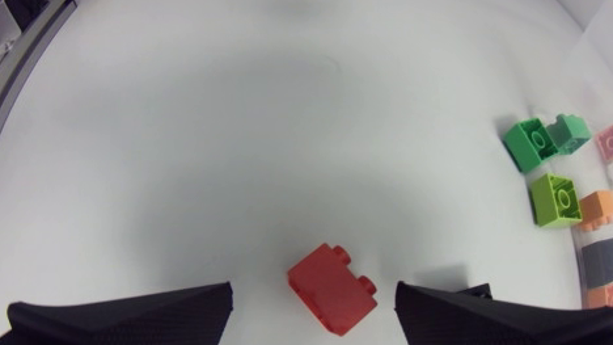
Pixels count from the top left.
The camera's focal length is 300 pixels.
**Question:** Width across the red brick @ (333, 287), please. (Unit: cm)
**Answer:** 2

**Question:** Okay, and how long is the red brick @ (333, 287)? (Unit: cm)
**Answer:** 3

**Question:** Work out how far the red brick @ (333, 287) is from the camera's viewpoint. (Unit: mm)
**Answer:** 107

